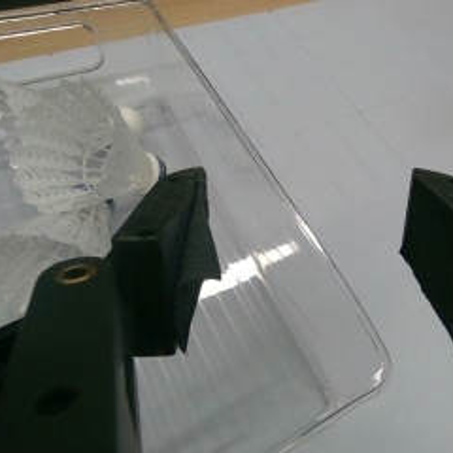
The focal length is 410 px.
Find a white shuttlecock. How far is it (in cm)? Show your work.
Pixel: (80, 161)
Edges: (68, 81), (95, 203)
Size in the image = sqrt((95 - 68)^2 + (203 - 81)^2) = 125 px
Physical size: about 6.1 cm
Distance from the camera = focal length * physical size / size in the image = 410 * 6.1 / 125 = 20.0 cm
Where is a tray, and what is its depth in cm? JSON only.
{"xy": [285, 361], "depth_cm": 22.0}
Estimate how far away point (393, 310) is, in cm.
24.4
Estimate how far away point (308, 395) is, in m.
0.212
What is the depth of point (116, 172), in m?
0.224
